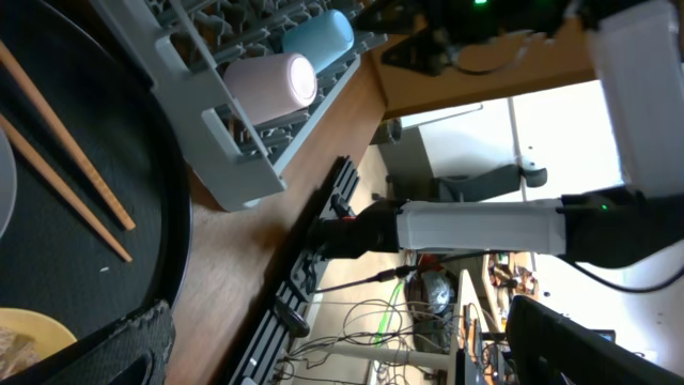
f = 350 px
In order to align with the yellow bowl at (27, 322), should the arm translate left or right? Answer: left
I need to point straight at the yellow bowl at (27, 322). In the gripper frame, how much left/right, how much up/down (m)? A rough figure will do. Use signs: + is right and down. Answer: (-0.22, 0.11)
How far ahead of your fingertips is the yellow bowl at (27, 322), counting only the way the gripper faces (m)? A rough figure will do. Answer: 0.10
